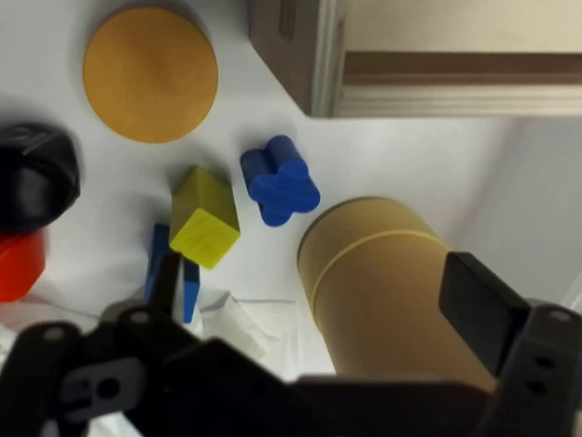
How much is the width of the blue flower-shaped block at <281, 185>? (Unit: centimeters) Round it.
Probably around 4 cm.

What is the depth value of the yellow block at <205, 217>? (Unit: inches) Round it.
Its depth is about 10 in.

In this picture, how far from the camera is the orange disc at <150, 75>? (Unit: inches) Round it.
Around 10 in.

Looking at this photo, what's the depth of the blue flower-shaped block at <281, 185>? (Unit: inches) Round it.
Close to 10 in.

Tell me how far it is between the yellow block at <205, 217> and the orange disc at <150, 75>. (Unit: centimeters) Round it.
Approximately 8 cm.

